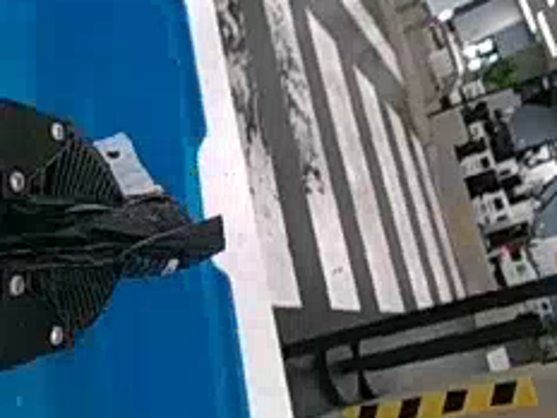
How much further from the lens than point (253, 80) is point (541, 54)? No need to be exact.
4.8 m

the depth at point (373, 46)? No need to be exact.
5.7 m

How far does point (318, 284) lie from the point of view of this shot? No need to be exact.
2.5 m

